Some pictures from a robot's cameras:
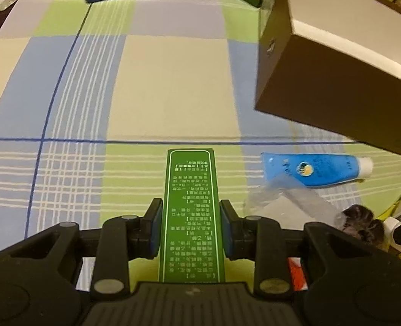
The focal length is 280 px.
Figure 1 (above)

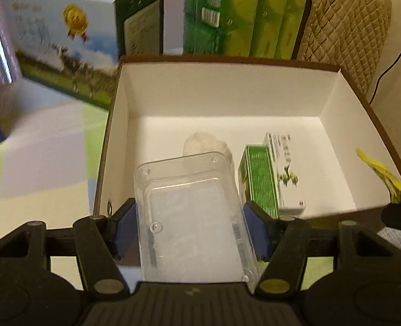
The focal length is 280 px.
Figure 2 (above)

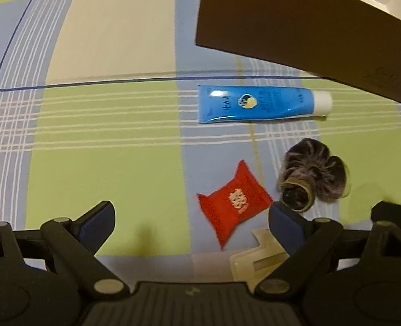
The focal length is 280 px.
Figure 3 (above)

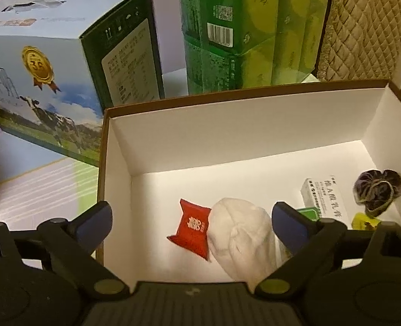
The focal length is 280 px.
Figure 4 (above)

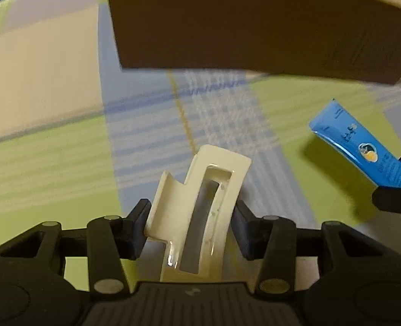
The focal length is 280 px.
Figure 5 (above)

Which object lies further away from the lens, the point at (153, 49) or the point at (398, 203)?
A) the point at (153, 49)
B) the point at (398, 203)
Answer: A
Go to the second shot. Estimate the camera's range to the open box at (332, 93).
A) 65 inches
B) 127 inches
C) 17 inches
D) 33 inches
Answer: C
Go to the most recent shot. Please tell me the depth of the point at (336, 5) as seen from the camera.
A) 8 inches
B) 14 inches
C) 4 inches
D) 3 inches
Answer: A
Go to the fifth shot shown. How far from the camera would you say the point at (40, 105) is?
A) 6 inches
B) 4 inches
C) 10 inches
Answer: C
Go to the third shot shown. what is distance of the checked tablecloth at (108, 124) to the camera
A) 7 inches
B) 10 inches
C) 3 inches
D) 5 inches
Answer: B
